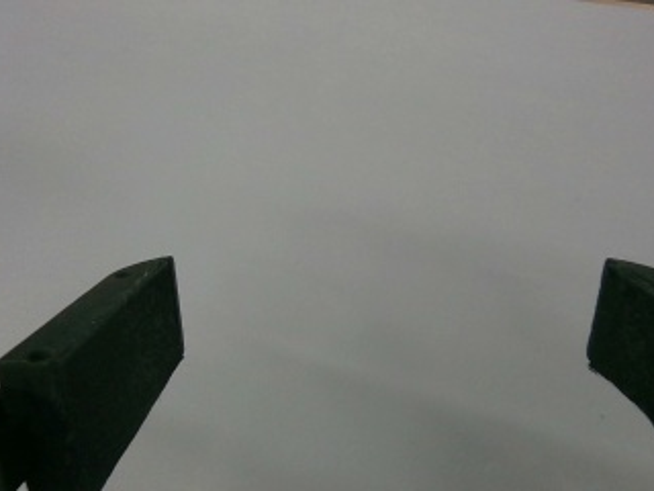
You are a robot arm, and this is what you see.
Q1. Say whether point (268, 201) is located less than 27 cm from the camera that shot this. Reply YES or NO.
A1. YES

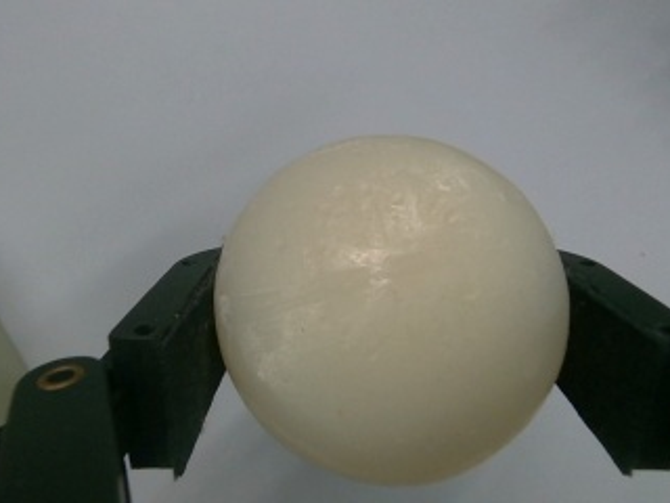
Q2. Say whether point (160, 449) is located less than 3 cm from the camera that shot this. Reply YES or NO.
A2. NO

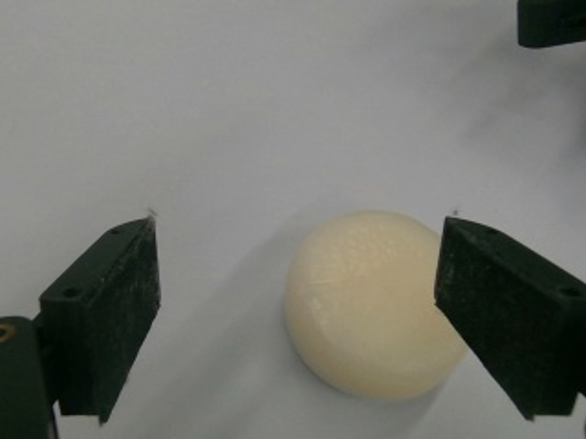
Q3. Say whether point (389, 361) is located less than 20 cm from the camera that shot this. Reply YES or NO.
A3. YES

